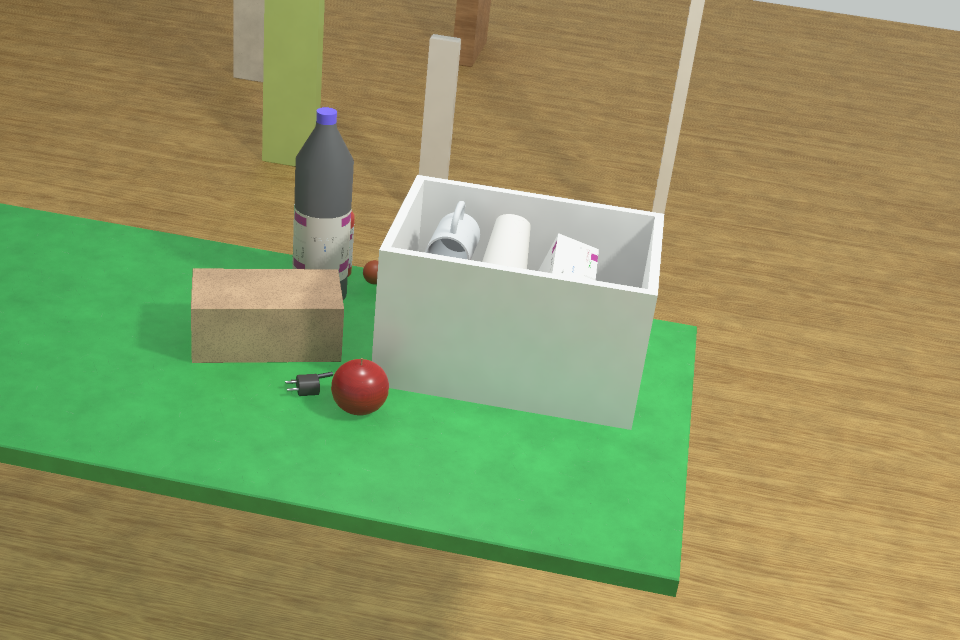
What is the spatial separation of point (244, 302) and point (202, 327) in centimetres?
6.9

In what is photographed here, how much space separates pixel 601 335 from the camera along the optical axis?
1.75 metres

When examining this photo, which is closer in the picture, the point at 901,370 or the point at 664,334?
the point at 664,334

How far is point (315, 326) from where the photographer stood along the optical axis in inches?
73.13

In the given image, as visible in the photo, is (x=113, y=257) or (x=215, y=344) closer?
(x=215, y=344)

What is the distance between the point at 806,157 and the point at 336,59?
1.76m

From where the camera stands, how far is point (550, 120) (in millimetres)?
4494

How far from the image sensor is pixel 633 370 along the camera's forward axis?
177.2 centimetres

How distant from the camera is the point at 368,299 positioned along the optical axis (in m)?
2.06

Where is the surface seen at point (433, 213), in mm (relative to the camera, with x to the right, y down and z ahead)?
(-72, -164, 1978)

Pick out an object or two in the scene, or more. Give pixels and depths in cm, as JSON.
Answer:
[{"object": "box", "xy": [266, 315], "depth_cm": 183.4}, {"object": "mug", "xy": [457, 231], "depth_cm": 186.4}]

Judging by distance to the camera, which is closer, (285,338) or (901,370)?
(285,338)

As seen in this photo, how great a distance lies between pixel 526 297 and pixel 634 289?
0.479ft

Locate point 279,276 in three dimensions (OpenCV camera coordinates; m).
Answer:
(-0.299, -0.065, 1.912)

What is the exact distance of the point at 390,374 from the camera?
72.39 inches

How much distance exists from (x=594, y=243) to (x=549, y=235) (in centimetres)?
7.0

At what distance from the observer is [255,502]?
1618 mm

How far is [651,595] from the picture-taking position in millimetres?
2439
